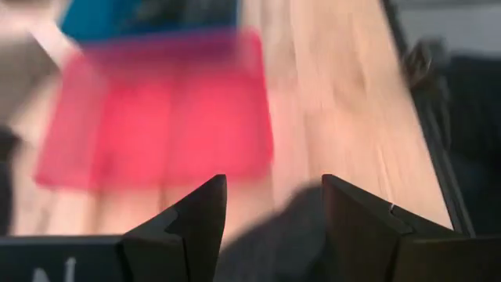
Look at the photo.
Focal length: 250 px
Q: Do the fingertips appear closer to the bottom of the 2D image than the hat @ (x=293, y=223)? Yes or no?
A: no
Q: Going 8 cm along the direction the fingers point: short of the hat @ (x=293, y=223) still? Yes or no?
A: yes
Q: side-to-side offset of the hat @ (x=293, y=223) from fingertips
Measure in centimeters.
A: right 3.9 cm
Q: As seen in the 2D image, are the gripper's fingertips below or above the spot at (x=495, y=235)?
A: above
